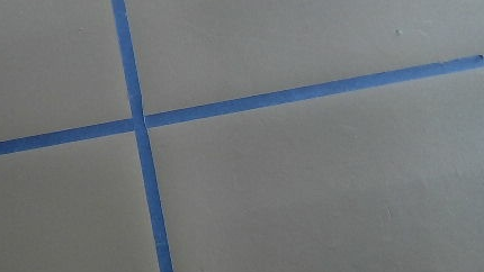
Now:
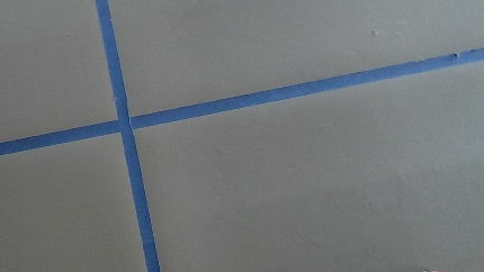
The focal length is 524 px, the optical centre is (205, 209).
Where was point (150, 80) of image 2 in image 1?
[165, 77]
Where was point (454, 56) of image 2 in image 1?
[480, 58]
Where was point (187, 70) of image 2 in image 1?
[204, 67]
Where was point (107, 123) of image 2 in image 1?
[121, 121]
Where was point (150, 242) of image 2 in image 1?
[163, 245]
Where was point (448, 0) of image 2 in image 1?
out of view
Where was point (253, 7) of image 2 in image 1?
[274, 3]
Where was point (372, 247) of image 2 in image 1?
[391, 254]
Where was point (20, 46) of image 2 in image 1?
[31, 40]
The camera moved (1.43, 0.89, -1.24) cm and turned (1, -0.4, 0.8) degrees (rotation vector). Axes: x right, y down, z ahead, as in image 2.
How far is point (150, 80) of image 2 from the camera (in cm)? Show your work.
Same point in image 1: (165, 77)
Lens distortion: small
With the camera's turn undone = (165, 77) rotated by (-1, 0.4, -0.8) degrees = (167, 87)
Shift in x = 167 − 150 = 17 px
Pixels from centre = 167 − 205 = -38 px
Depth = (focal length × move right − pixels from centre × move ahead) ÷ shift = (524 × 1.43 − (-38) × (-1.24)) ÷ 17 = (749.32 − 47.12) ÷ 17 = 702.2 ÷ 17 = 41.3 cm
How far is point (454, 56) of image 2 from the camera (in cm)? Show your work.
Same point in image 1: (480, 58)
Lens distortion: small
With the camera's turn undone = (480, 58) rotated by (-1, 0.4, -0.8) degrees = (481, 63)
Shift in x = 481 − 454 = 27 px
Pixels from centre = 481 − 205 = 276 px
Depth = (focal length × move right − pixels from centre × move ahead) ÷ shift = (524 × 1.43 − 276 × (-1.24)) ÷ 27 = (749.32 − (-342.24)) ÷ 27 = 1091.56 ÷ 27 = 40.4 cm
